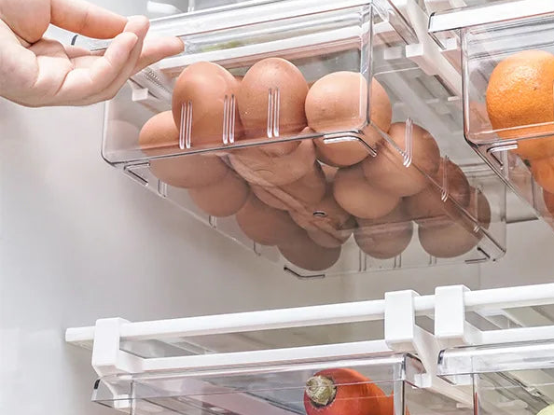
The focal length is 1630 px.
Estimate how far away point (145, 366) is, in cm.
112.7
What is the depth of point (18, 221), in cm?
109.5
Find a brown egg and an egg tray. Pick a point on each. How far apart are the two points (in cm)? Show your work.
Brown egg: at (273, 103), depth: about 107.1 cm
Egg tray: at (291, 164), depth: about 110.4 cm
Gap in the image plane: about 4.1 cm
Depth gap = 110.4 - 107.1 = 3.3 cm
Distance = sqrt(gap in the image plane^2 + depth gap^2) = sqrt(4.1^2 + 3.3^2) = 5.3 cm
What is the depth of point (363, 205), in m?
1.143
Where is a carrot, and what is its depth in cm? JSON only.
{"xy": [357, 408], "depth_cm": 104.2}
